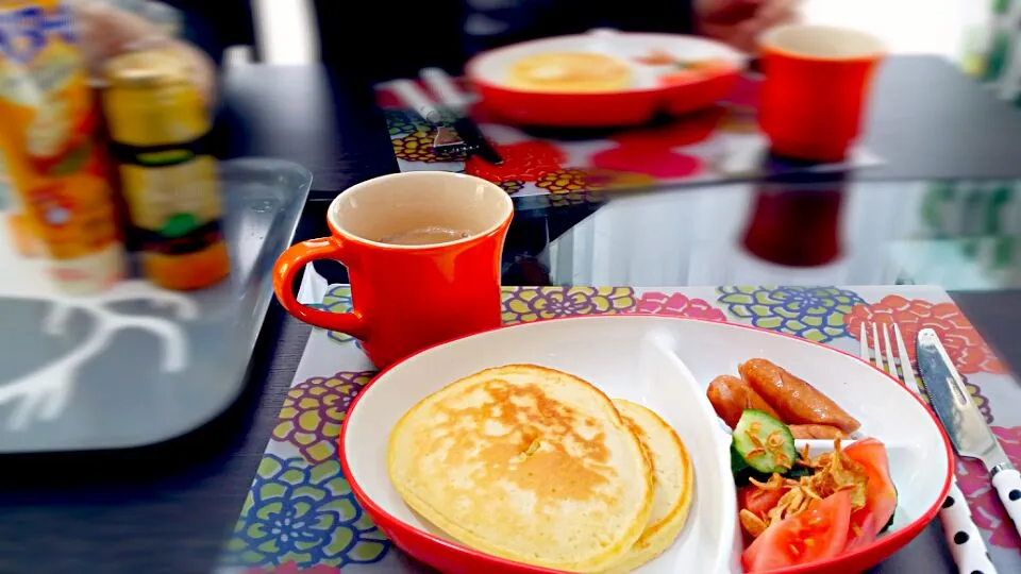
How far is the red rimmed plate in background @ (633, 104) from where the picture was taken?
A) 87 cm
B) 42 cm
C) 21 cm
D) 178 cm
A)
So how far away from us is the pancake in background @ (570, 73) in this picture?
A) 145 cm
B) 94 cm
B)
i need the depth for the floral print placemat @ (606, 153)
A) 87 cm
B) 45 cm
A)
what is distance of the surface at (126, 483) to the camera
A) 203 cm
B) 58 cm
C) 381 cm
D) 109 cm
B)
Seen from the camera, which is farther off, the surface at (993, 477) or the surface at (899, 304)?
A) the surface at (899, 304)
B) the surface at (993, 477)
A)
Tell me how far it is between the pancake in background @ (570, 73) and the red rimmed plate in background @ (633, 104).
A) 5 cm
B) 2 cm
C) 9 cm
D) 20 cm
C)
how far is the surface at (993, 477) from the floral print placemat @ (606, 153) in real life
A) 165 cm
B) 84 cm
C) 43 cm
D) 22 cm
C)
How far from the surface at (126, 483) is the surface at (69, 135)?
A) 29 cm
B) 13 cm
A)
